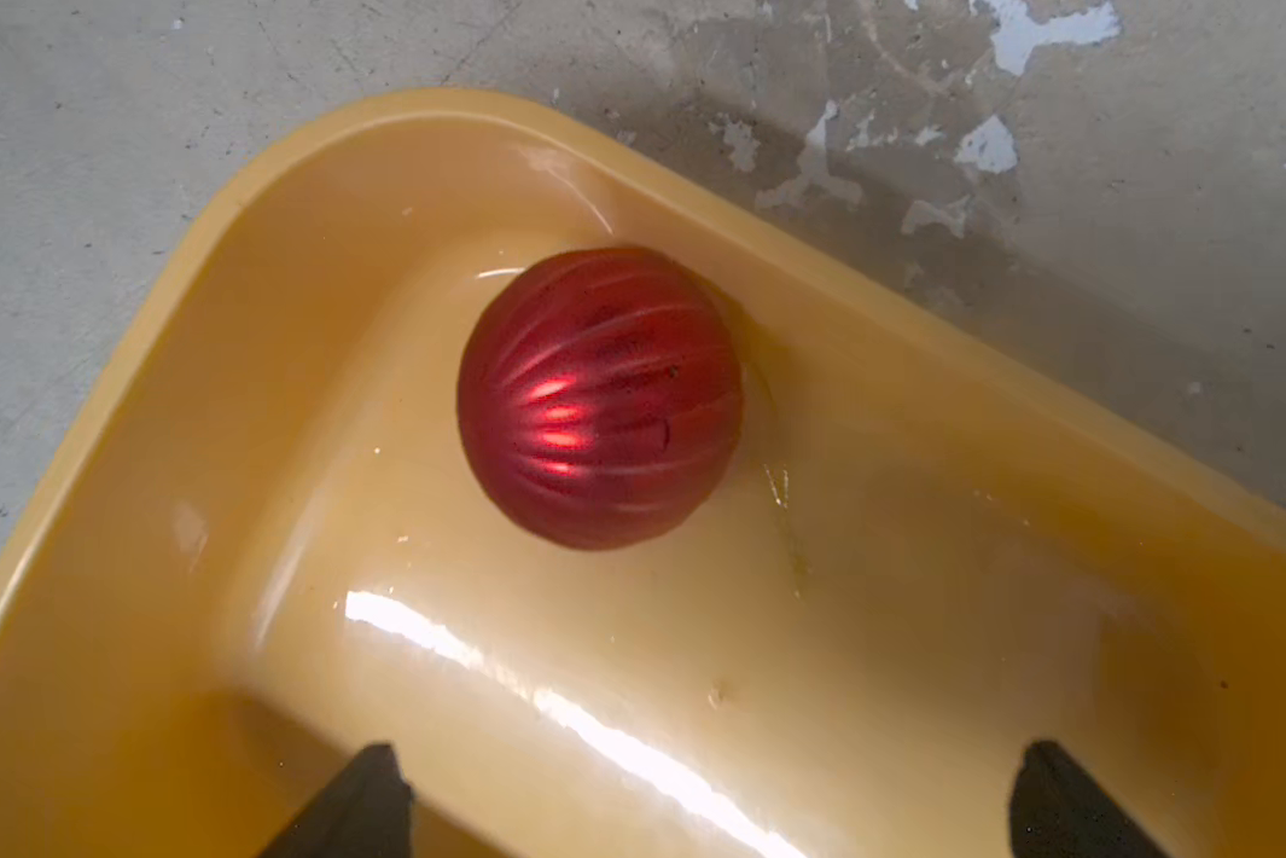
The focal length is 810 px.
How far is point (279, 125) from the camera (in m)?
0.21
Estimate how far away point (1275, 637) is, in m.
0.16
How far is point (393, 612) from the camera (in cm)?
19.2
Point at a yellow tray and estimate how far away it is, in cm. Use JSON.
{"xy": [79, 614], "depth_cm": 14.3}
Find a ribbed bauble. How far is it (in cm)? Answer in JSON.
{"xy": [598, 399], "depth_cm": 14.6}
